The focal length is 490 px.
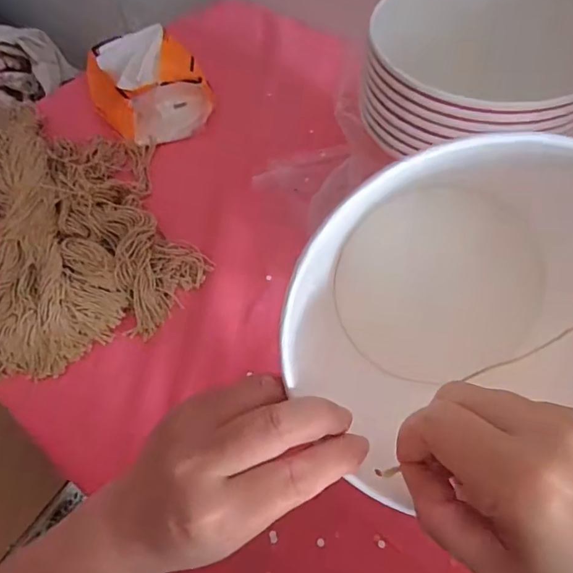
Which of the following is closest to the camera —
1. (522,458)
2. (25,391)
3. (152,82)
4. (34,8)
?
(522,458)

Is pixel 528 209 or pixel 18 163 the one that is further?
pixel 18 163

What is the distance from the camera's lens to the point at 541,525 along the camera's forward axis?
0.508 feet

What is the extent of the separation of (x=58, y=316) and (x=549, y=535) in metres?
0.401

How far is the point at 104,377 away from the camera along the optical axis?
0.422 m

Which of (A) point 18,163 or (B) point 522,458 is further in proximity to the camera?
(A) point 18,163

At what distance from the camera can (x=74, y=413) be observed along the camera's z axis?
409 mm

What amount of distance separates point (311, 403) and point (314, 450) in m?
0.019

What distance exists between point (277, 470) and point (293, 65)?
577 millimetres

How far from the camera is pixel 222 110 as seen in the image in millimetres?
583

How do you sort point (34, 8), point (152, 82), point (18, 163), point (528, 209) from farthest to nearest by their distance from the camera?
1. point (34, 8)
2. point (152, 82)
3. point (18, 163)
4. point (528, 209)

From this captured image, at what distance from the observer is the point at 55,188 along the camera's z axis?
0.483 metres

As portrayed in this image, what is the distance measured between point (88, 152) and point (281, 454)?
1.604 ft

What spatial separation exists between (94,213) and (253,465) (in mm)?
352

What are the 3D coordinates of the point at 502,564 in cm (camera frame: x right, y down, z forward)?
(7.7, 9.9, 17.1)

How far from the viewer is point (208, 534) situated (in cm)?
18.6

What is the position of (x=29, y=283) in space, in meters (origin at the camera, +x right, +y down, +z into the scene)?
(-0.233, -0.002, 0.441)

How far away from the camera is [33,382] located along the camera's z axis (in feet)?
1.360

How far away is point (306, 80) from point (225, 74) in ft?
0.331

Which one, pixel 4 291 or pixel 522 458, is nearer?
pixel 522 458

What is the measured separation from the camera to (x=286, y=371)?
210 millimetres

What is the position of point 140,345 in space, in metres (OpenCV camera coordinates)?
(-0.131, 0.053, 0.433)

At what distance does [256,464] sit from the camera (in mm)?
194
